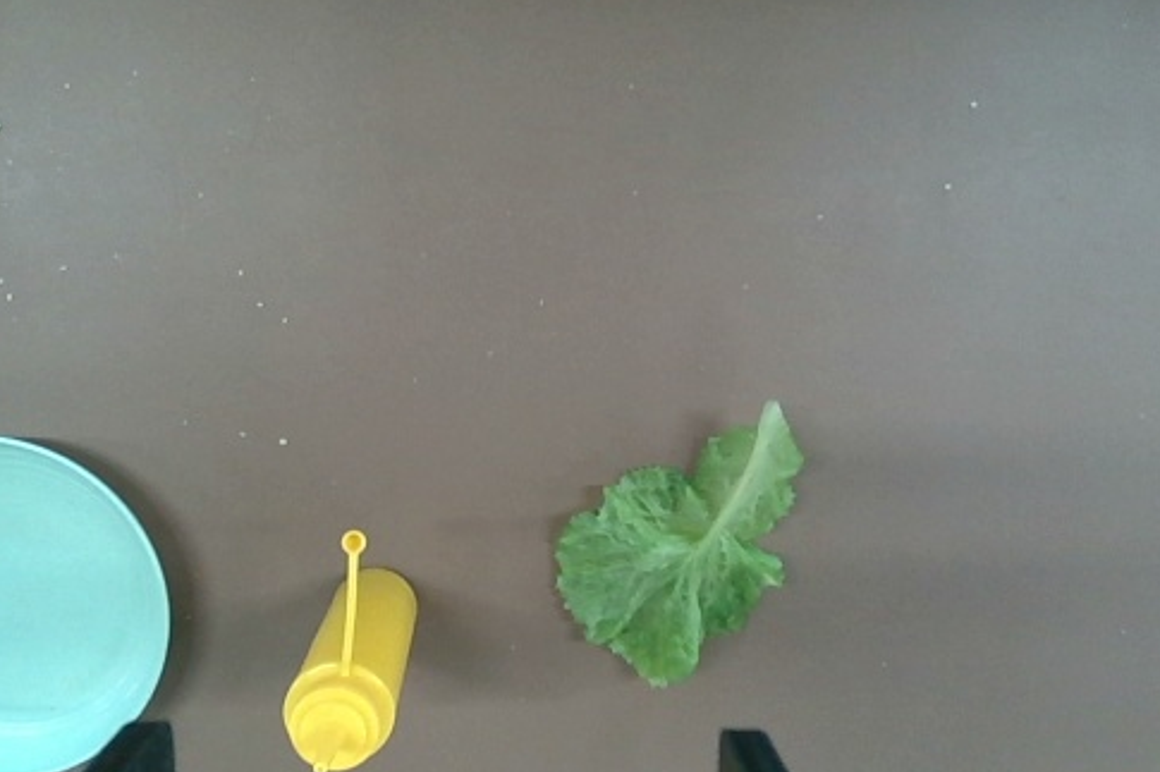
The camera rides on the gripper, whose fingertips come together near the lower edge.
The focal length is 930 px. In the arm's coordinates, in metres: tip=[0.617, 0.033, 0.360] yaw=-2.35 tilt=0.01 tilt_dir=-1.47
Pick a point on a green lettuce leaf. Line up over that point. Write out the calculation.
Green lettuce leaf: at (666, 570)
Where the gripper would land: (484, 451)
Offset right in the image ≈ 0.101 m
Offset up in the image ≈ -0.066 m
Image right, in the arm's axes = (cos(yaw), sin(yaw)) = (cos(-2.35), sin(-2.35)) = (-0.703, -0.711)
Image up, in the arm's axes = (-sin(yaw), cos(yaw)) = (0.711, -0.703)
Move = offset right · image right + offset up · image up = 0.101 · (-0.703, -0.711) + (-0.066) · (0.711, -0.703) = (-0.118, -0.025) m
New position = tip + move = (0.617, 0.033) + (-0.118, -0.025) = (0.499, 0.008) m
Length of the move = √((-0.118)² + (-0.025)²) = 0.121 m
Lined up to begin with (within 0.02 m)? 0.121 ≥ 0.02, so no
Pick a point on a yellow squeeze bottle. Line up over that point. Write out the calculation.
Yellow squeeze bottle: at (343, 701)
Where the gripper would land: (484, 451)
Offset right in the image ≈ -0.058 m
Offset up in the image ≈ -0.082 m
Image right, in the arm's axes = (cos(yaw), sin(yaw)) = (cos(-2.35), sin(-2.35)) = (-0.703, -0.711)
Image up, in the arm's axes = (-sin(yaw), cos(yaw)) = (0.711, -0.703)
Move = offset right · image right + offset up · image up = -0.058 · (-0.703, -0.711) + (-0.082) · (0.711, -0.703) = (-0.018, 0.099) m
New position = tip + move = (0.617, 0.033) + (-0.018, 0.099) = (0.599, 0.132) m
Length of the move = √((-0.018)² + 0.099²) = 0.101 m
Lined up to begin with (within 0.02 m)? 0.101 ≥ 0.02, so no
